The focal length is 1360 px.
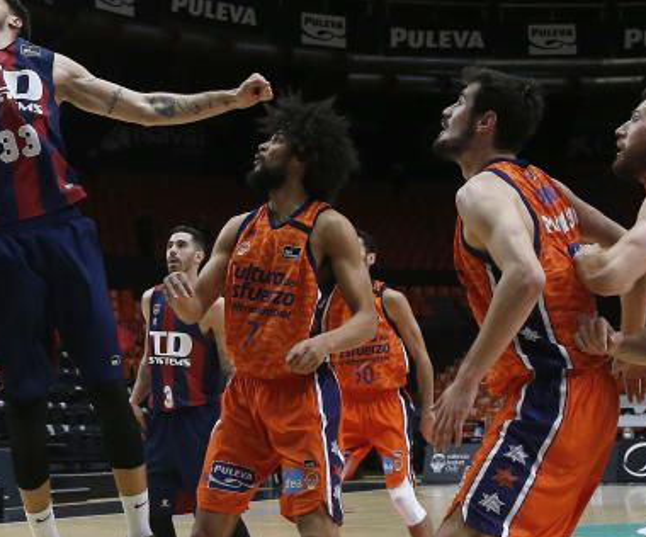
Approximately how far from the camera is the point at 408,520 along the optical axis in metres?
7.30

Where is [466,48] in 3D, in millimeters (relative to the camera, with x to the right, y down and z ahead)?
(3024, -4652, 28942)

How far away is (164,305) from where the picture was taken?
7472 millimetres

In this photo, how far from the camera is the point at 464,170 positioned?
4666 mm

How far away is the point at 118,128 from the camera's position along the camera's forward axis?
3054cm

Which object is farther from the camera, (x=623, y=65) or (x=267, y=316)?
(x=623, y=65)

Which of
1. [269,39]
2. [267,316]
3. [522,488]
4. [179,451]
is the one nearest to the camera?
[522,488]

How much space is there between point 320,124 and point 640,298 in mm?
1442

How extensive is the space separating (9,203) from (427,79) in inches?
955

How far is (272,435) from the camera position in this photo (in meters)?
4.91

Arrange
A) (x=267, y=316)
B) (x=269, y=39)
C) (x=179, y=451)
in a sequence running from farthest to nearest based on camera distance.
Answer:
(x=269, y=39), (x=179, y=451), (x=267, y=316)

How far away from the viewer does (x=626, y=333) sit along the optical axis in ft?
14.1

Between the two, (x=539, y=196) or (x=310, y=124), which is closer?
(x=539, y=196)

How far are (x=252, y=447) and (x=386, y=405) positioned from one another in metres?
2.68

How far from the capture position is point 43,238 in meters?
5.08

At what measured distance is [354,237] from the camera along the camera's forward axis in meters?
4.99

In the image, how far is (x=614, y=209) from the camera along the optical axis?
106ft

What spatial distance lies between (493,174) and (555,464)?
0.90 m

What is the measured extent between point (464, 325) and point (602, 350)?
25.3 metres

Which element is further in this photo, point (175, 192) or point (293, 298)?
point (175, 192)

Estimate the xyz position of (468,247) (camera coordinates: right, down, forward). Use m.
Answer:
(0.46, -0.07, 4.37)

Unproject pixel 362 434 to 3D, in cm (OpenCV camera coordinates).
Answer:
(22, 91, 754)

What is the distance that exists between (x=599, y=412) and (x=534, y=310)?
14.1 inches
